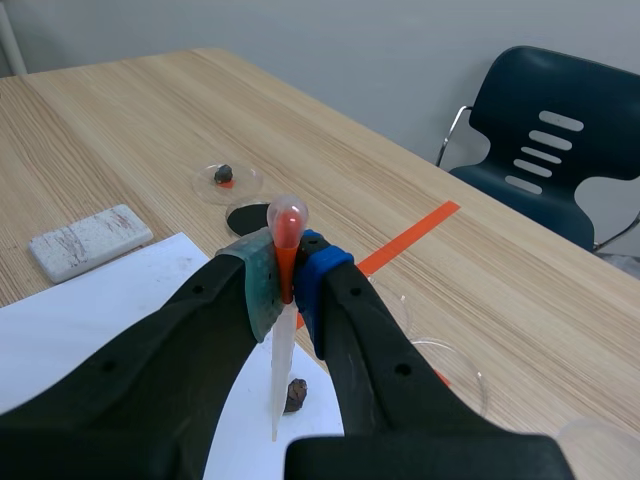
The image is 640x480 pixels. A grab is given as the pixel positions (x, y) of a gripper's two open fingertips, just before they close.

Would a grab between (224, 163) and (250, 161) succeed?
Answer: No

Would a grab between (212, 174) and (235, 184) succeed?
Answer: Yes

